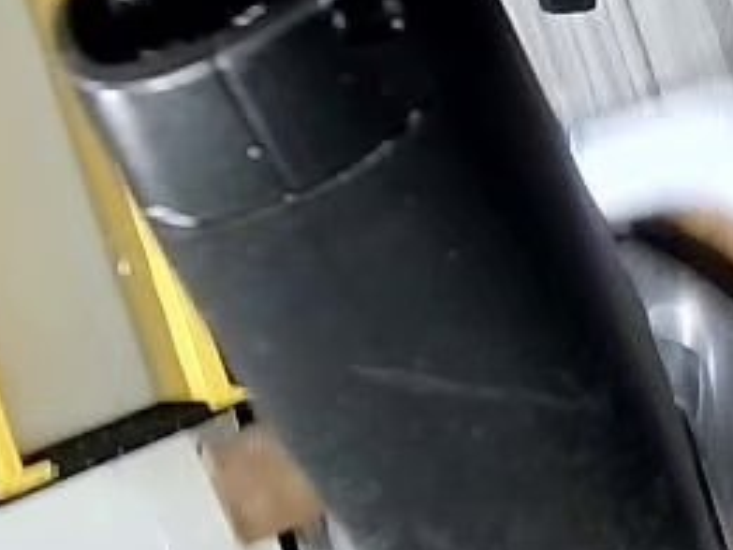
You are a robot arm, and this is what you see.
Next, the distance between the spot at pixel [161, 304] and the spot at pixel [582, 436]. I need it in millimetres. 1979mm.
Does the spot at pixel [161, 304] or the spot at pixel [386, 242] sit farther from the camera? The spot at pixel [161, 304].
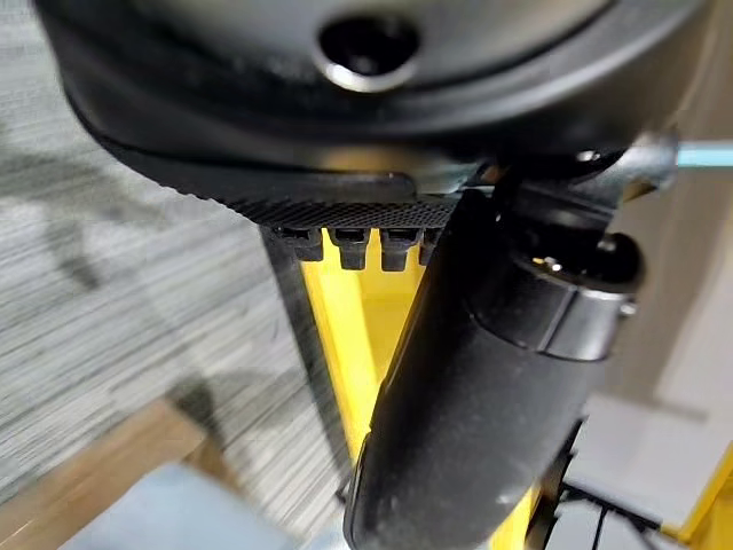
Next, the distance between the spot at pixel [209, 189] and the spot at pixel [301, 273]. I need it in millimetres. 807mm.
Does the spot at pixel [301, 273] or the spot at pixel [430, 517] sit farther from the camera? The spot at pixel [301, 273].
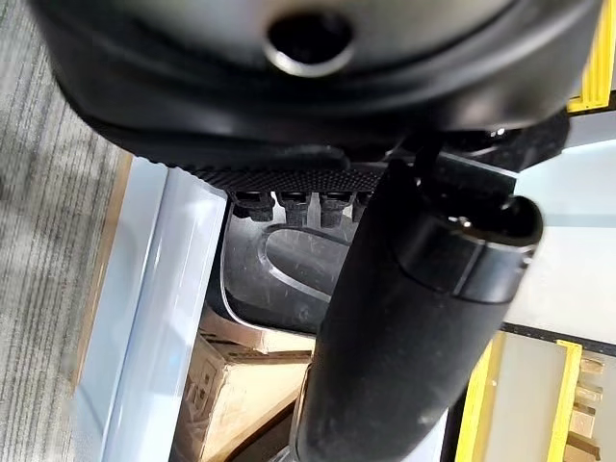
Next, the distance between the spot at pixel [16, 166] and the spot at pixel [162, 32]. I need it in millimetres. 548mm.
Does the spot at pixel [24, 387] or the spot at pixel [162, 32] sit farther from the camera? The spot at pixel [24, 387].
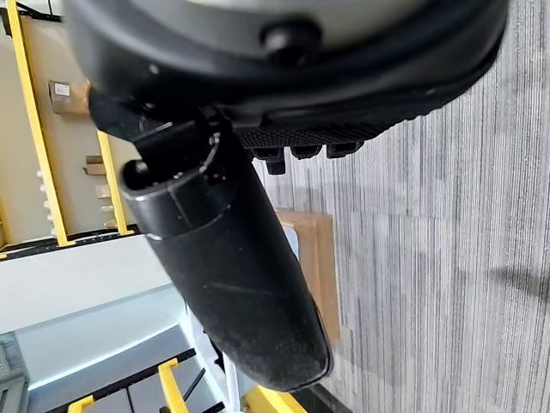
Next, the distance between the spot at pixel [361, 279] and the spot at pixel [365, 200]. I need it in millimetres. 271mm.
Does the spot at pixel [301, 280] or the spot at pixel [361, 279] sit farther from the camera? The spot at pixel [361, 279].
